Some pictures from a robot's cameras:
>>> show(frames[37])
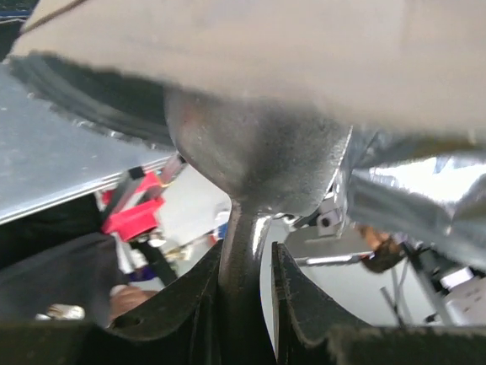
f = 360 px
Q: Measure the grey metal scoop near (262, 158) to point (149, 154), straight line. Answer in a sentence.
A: Between the grey metal scoop near (262, 158) and point (149, 154), the distance is 65.7 cm.
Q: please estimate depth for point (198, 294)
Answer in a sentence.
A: Point (198, 294) lies at roughly 8.7 cm from the camera.
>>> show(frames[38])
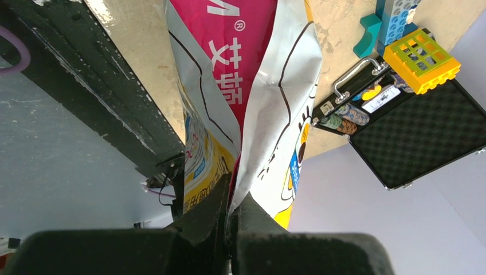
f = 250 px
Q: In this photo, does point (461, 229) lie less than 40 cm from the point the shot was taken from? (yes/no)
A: No.
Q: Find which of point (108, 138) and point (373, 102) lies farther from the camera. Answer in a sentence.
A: Between point (108, 138) and point (373, 102), the object deeper in the scene is point (373, 102).
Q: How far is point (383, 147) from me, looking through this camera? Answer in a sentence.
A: The camera sees point (383, 147) at a depth of 72.2 cm.
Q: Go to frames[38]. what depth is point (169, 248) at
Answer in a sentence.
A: Relative to the camera, point (169, 248) sits at a depth of 3.4 cm.
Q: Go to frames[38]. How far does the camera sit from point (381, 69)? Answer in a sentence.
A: Measured from the camera, point (381, 69) is 50.8 cm away.
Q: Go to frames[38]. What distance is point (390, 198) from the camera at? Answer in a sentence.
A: Point (390, 198) appears at a camera distance of 85.9 cm.
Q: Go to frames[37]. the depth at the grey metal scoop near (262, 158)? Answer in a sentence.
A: The z-distance from the camera to the grey metal scoop near (262, 158) is 9.3 cm.
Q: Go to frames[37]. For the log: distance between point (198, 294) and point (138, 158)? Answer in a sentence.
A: Taking depth into account, point (198, 294) and point (138, 158) are 65.4 cm apart.
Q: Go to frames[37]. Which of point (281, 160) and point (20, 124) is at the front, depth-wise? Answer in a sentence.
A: Checking point (281, 160) against point (20, 124), the one with less depth is point (281, 160).
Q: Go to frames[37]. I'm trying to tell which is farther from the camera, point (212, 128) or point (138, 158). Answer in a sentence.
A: Of point (212, 128) and point (138, 158), the one farther from the camera is point (138, 158).
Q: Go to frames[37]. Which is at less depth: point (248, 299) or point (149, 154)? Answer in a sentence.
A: When point (248, 299) and point (149, 154) are compared by distance to the camera, the closer is point (248, 299).
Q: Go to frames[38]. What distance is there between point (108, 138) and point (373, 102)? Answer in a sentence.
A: The estimated distance from point (373, 102) to point (108, 138) is 63.0 cm.
